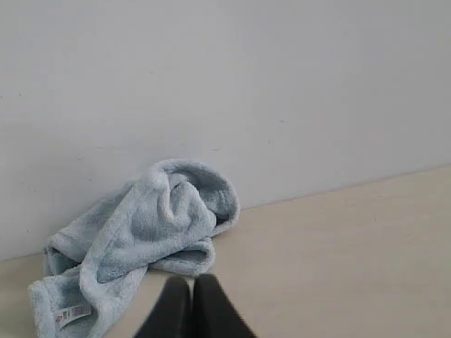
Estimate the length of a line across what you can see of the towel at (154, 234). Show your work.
Actual size ≈ 30.7 cm
Edges: (34, 317), (229, 184)
Size in pixels = √((229 − 34)² + (317 − 184)²) = 236 px
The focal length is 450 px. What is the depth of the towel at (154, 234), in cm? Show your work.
Depth = focal length × actual size ÷ size in pixels = 450 × 30.7 ÷ 236 = 58.5 cm
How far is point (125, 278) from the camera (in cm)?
59.5
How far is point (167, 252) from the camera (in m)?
0.603
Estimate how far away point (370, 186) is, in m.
0.663
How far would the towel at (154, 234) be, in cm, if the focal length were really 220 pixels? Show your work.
Depth = focal length × actual size ÷ size in pixels = 220 × 30.7 ÷ 236 = 28.6 cm
